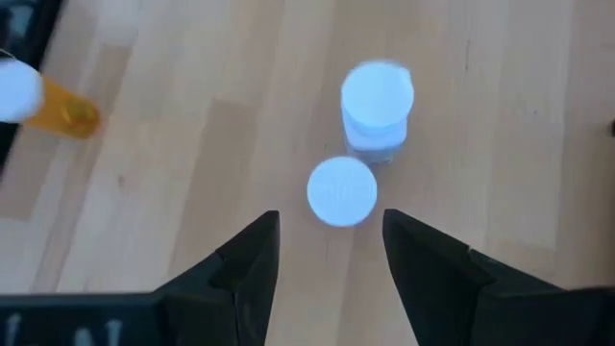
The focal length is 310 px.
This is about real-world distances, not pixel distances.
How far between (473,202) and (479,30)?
0.142 metres

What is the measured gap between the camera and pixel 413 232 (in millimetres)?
85

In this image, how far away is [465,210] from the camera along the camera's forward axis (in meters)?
0.225

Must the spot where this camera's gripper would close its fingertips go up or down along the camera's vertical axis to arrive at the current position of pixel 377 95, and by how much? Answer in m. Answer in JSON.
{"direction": "up", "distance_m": 0.060}

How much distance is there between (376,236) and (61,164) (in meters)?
0.284

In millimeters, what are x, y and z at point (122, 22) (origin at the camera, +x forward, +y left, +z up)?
(303, 180, 147)

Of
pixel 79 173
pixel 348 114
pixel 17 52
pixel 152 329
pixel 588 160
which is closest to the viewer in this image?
pixel 152 329

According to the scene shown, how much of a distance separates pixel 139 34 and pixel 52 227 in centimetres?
19.3

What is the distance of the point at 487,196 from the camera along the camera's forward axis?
0.225 meters

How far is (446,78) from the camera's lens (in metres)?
0.248

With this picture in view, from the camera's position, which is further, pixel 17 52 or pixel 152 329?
pixel 17 52

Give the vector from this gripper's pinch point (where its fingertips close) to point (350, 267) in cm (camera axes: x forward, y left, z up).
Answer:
(11.9, -2.2, -5.1)

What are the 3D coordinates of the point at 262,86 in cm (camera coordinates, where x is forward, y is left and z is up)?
(26.8, 3.7, 7.5)

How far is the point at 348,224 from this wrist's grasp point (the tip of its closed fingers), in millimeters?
57

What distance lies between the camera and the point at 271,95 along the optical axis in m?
0.265

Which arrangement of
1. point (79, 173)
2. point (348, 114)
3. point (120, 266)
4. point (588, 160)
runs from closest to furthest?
point (348, 114) < point (588, 160) < point (120, 266) < point (79, 173)

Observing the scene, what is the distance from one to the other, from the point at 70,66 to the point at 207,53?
0.141 meters

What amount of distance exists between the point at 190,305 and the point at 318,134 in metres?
0.220

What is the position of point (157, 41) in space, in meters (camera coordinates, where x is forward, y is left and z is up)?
(0.292, 0.141, 0.124)

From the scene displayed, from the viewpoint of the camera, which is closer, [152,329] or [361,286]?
[152,329]

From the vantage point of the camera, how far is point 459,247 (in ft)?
0.246

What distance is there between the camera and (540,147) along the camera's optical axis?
0.227m

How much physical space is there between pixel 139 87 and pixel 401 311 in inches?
11.37

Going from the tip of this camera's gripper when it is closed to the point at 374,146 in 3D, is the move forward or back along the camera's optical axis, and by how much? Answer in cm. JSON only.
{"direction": "forward", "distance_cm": 7.4}

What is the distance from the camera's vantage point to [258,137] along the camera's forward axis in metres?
0.259

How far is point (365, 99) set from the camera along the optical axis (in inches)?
6.60

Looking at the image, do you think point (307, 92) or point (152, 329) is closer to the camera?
point (152, 329)
